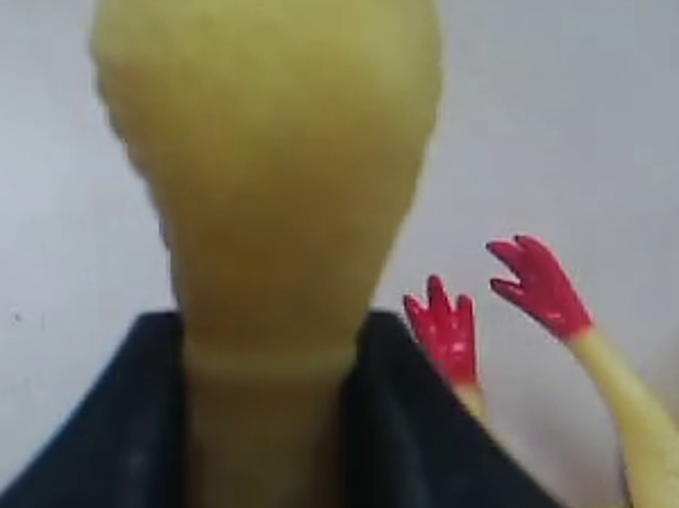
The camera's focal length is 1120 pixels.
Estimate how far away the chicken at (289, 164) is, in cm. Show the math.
True size ≈ 2.6 cm
Edges: (132, 164), (421, 164)
Apparent size = 421 - 132 = 289 px
Depth = focal length × true size / apparent size = 1120 × 2.6 / 289 = 10.1 cm
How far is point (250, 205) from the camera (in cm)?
9.6
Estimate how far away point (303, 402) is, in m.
0.102
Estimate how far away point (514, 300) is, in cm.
42.3
